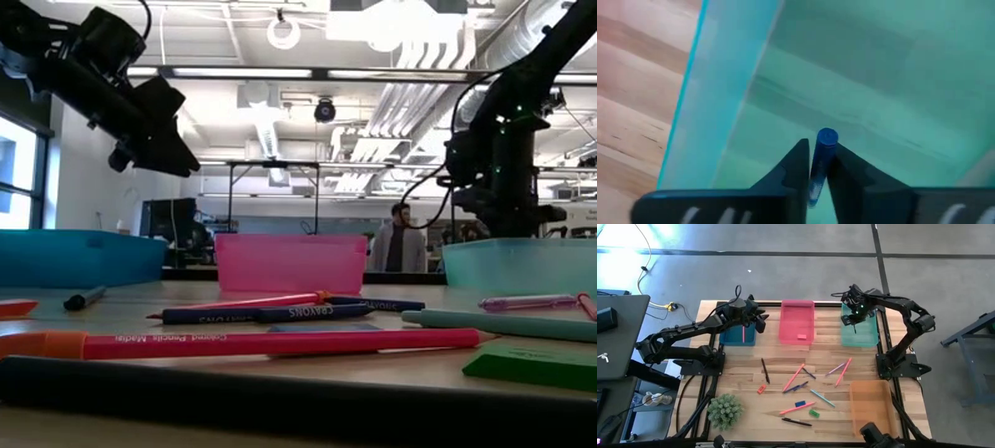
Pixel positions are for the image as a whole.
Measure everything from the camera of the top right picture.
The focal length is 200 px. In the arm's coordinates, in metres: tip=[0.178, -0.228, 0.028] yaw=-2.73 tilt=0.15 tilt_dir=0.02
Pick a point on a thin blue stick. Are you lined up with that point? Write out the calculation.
Thin blue stick: at (822, 152)
Spot straight below the gripper: (822, 123)
Gap right in the picture ≈ 0.002 m
Gap up in the picture ≈ 0.009 m (as if seen from straight overhead; perspective puts the point's pixel below the landing spot)
Picture right, in the arm's axes = (cos(yaw), sin(yaw)) = (cos(-2.73), sin(-2.73)) = (-0.916, -0.400)
Picture up, in the arm's axes = (-sin(yaw), cos(yaw)) = (0.400, -0.916)
Move = gap right * picture right + gap up * picture up = 0.002 * (-0.916, -0.400) + 0.009 * (0.400, -0.916) = (0.002, -0.009) m
New position = tip + move = (0.178, -0.228) + (0.002, -0.009) = (0.180, -0.237) m
Length of the move = sqrt(0.002^2 + (-0.009)^2) = 0.009 m
Lined up (within 0.02 m)? 0.009 < 0.02, so yes
